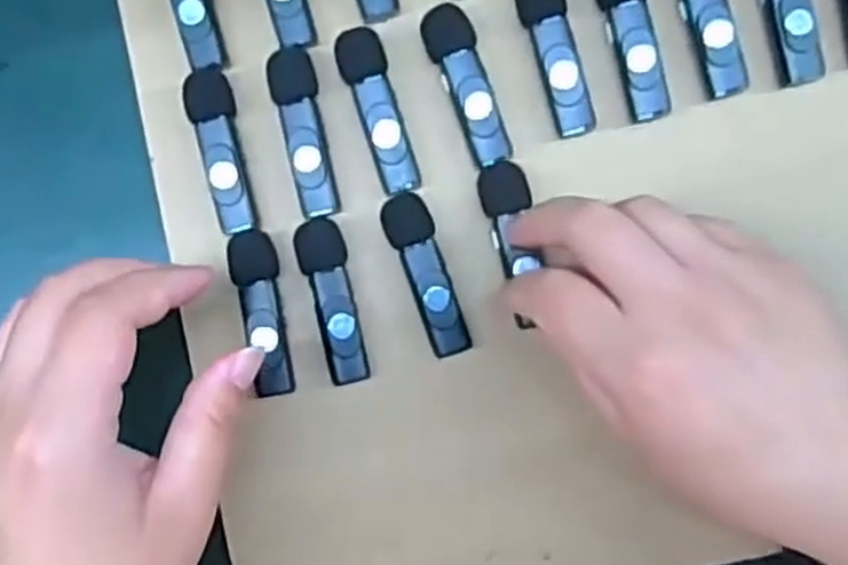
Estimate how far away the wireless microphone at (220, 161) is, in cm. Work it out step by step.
Edges: (199, 69), (246, 231)
Physical size parallel to the image plane ≈ 6.7 cm
Size in pixels = √((246 − 199)² + (231 − 69)²) = 169 px
Focal length ≈ 900 px
Distance = focal length × physical size ÷ size in pixels = 900 × 6.7 ÷ 169 = 35.7 cm
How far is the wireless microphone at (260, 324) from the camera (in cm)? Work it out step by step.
Edges: (247, 230), (275, 396)
Physical size parallel to the image plane ≈ 6.6 cm
Size in pixels = √((275 − 247)² + (396 − 230)²) = 168 px
Distance = focal length × physical size ÷ size in pixels = 900 × 6.6 ÷ 168 = 35.4 cm
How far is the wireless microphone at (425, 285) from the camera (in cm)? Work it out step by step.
Edges: (396, 196), (461, 353)
Physical size parallel to the image plane ≈ 6.6 cm
Size in pixels = √((461 − 396)² + (353 − 196)²) = 170 px
Distance = focal length × physical size ÷ size in pixels = 900 × 6.6 ÷ 170 = 34.9 cm
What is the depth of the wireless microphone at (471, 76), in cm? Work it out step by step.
Edges: (438, 5), (494, 163)
Physical size parallel to the image plane ≈ 6.5 cm
Size in pixels = √((494 − 438)² + (163 − 5)²) = 168 px
Distance = focal length × physical size ÷ size in pixels = 900 × 6.5 ÷ 168 = 34.8 cm
